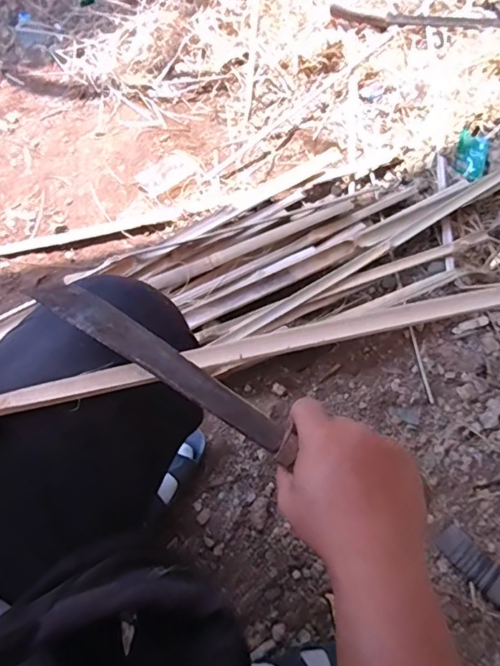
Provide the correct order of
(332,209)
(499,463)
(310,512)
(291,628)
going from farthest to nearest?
1. (332,209)
2. (499,463)
3. (291,628)
4. (310,512)

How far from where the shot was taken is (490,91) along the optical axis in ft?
3.400

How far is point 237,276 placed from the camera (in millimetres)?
900

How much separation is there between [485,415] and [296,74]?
31.92 inches

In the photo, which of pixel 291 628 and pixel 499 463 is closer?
pixel 291 628

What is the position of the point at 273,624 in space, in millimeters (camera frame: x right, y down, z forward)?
(33, 402, 695)

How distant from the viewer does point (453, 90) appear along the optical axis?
3.425ft

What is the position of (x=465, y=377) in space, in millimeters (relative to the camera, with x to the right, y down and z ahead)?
(362, 74, 844)

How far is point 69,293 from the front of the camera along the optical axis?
1.263 ft

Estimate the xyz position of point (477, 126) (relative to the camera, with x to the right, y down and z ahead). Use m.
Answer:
(0.454, -0.412, 1.006)

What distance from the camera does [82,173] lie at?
1.024 m

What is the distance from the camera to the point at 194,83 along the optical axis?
44.24 inches

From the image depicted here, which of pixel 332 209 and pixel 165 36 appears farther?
pixel 165 36

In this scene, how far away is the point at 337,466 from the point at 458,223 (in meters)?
0.760

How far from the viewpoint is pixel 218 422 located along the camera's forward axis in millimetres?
812

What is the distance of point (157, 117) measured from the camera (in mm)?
1102

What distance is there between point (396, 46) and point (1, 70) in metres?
0.879

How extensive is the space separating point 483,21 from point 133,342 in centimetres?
118.2

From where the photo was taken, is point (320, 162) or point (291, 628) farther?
point (320, 162)

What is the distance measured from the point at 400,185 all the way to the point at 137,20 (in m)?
0.700

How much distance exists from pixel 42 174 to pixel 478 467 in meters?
0.970

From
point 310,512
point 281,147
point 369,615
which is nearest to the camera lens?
point 369,615

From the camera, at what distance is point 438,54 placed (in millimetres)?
1083
